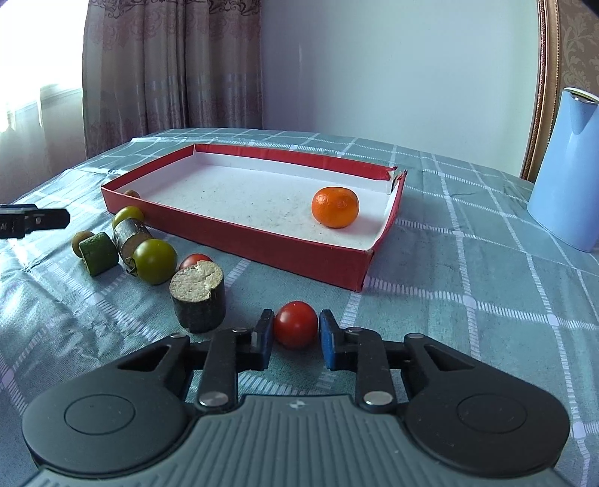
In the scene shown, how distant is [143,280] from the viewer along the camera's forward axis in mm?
190

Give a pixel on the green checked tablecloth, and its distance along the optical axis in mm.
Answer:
[468,281], 203 mm

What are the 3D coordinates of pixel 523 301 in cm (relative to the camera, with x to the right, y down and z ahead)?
(19.6, 4.3, 18.0)

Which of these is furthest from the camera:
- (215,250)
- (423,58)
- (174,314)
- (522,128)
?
(423,58)

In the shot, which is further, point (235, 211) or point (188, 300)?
point (235, 211)

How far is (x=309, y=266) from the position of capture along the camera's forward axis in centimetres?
20.0

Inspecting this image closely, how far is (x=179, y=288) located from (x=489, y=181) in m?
0.542

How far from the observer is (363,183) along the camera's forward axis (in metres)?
0.338

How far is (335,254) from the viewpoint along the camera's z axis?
18.5 cm

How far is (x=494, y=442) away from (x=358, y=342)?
58 mm

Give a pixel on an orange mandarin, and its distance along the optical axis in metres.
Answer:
(335, 207), 0.250 metres

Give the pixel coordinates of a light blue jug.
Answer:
[565, 169]

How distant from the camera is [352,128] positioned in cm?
110.9

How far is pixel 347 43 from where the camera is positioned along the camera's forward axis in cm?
91.8

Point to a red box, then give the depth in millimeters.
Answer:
(262,249), 209 millimeters

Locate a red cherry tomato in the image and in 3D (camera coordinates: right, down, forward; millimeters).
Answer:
(296, 324), at (0, 36, 135)

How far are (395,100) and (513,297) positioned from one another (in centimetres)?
100.8

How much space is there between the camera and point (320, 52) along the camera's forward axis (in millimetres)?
1002

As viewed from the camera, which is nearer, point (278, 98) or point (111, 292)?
point (111, 292)

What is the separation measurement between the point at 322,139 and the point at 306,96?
0.733 meters

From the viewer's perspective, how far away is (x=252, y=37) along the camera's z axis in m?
1.074

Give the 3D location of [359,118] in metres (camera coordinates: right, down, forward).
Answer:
(0.267, -0.555, 1.068)
